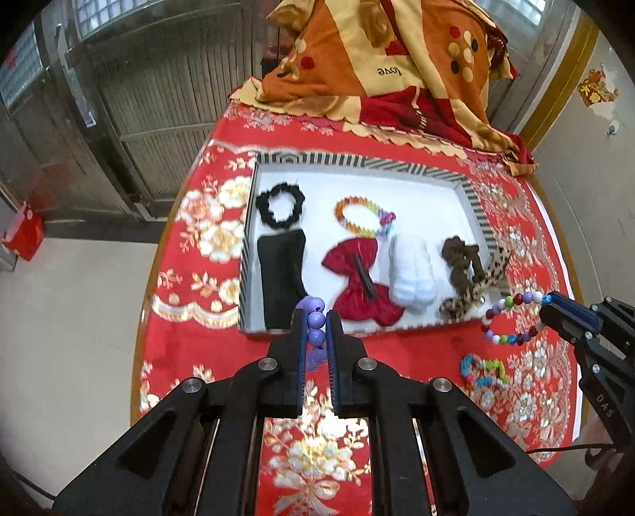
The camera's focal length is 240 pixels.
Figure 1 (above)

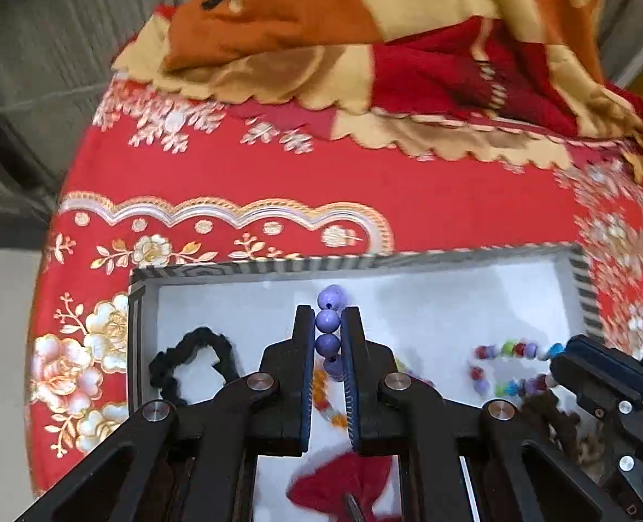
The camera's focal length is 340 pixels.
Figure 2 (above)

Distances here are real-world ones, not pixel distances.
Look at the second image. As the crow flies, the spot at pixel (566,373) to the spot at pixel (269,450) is 141 mm.
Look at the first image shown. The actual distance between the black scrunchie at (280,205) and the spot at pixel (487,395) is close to 373 mm.
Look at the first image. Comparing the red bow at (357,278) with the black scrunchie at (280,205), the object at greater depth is the black scrunchie.
